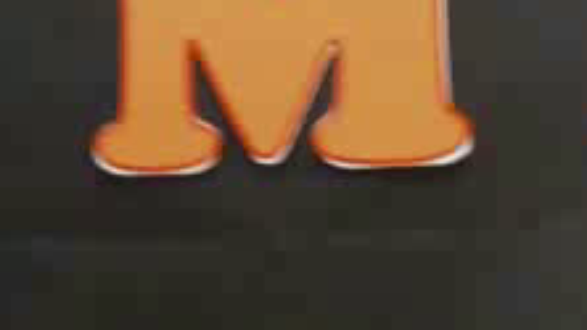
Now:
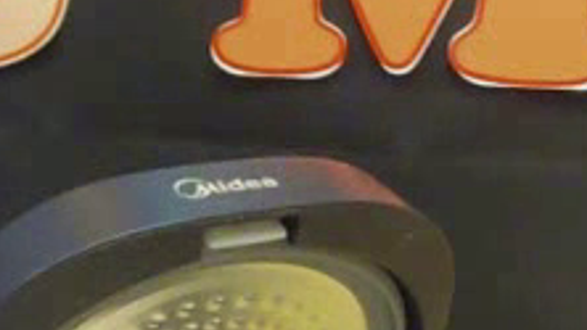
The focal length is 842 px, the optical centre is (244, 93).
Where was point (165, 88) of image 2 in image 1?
[54, 190]
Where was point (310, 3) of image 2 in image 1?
[183, 104]
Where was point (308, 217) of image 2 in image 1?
moved
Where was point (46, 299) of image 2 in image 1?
moved
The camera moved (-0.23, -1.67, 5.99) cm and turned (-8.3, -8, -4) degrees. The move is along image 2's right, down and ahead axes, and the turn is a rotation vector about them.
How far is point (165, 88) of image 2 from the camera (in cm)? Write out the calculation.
In image 1: (54, 190)
Lens distortion: too large to triangulate
Depth by eye ≈ 77.5 cm
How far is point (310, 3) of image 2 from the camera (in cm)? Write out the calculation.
In image 1: (183, 104)
Lens distortion: too large to triangulate
Depth by eye ≈ 72.1 cm
